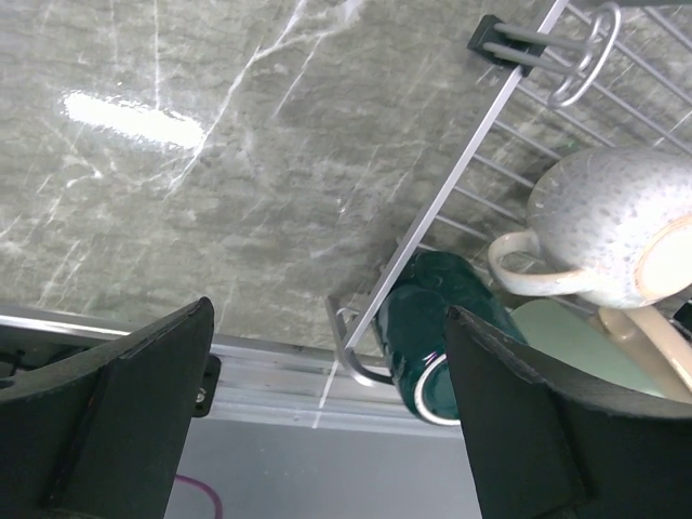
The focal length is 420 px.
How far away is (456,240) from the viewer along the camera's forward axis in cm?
35.6

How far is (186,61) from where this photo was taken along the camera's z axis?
0.26 m

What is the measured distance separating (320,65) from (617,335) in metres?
0.30

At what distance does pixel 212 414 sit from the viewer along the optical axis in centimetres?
40.1

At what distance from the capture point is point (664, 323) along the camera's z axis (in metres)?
0.29

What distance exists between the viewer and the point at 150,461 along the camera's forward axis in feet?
0.34

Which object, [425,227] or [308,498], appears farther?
[308,498]

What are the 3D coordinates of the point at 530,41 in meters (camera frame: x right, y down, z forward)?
(0.094, -0.112, 0.212)

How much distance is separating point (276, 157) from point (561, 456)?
0.26 m

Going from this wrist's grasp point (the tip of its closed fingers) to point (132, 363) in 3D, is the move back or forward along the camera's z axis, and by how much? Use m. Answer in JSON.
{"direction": "back", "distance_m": 0.055}

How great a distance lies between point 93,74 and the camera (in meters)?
0.25

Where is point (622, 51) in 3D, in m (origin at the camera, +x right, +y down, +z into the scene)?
(0.199, -0.151, 0.299)

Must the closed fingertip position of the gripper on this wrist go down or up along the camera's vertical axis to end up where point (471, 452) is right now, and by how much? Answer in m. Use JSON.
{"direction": "down", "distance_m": 0.035}

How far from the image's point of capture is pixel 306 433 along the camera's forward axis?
437mm

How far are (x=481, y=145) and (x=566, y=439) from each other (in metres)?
0.28

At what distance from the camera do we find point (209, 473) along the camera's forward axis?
44.1cm

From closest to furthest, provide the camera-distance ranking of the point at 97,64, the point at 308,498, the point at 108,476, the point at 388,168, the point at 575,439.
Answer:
1. the point at 575,439
2. the point at 108,476
3. the point at 97,64
4. the point at 388,168
5. the point at 308,498

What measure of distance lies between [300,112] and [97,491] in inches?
9.78

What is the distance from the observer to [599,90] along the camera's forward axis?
1.017 feet

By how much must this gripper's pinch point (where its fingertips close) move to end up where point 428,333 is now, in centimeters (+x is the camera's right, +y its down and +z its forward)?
(5.5, 2.4, 9.7)

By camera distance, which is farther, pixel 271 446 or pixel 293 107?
pixel 271 446

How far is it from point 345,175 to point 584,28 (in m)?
0.19

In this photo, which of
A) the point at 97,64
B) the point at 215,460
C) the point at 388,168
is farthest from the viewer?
the point at 215,460

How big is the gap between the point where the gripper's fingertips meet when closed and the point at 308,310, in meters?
0.22

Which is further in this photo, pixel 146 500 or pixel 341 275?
pixel 341 275

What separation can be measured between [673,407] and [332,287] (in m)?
0.30

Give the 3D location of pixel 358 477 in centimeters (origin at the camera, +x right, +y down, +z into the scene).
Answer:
(1.6, 25.0, 49.0)
